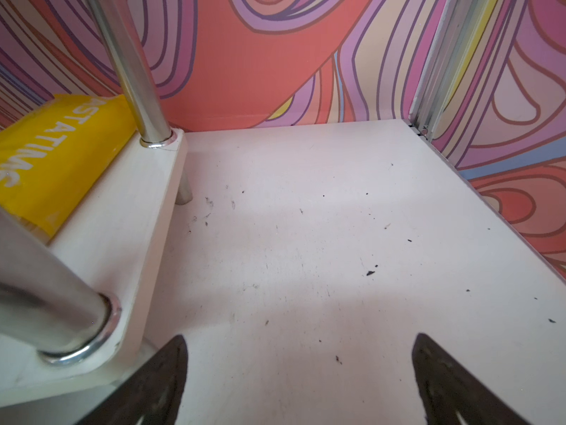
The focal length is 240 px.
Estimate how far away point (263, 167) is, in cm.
31.3
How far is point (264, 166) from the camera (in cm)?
31.5
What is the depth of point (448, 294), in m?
0.210
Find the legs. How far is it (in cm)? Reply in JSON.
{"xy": [130, 73], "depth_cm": 18.7}
